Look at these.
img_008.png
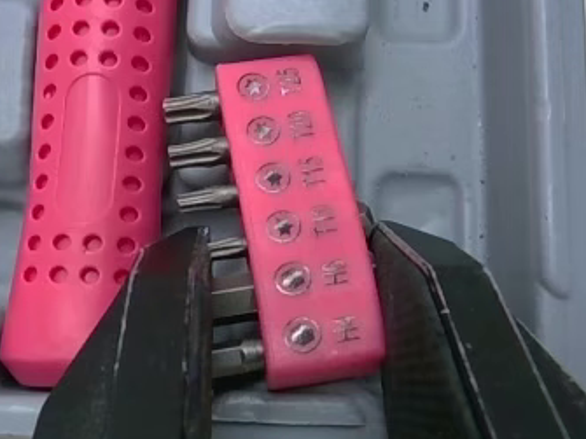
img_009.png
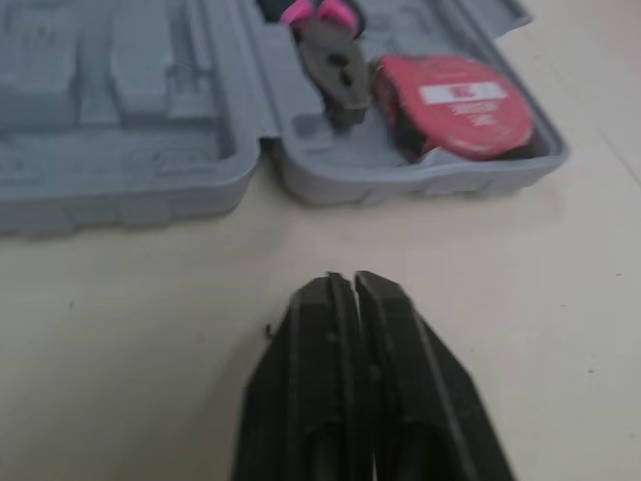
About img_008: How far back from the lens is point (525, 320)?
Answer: 3.9 in
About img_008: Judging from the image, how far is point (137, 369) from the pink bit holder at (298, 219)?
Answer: 1.4 in
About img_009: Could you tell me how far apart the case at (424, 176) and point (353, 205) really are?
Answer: 1.1 in
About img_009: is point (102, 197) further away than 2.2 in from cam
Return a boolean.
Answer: true
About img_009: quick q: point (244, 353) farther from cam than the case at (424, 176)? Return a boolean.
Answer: false
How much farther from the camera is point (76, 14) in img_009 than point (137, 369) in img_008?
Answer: 3.2 in
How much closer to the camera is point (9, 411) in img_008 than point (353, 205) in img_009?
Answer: 2.3 in
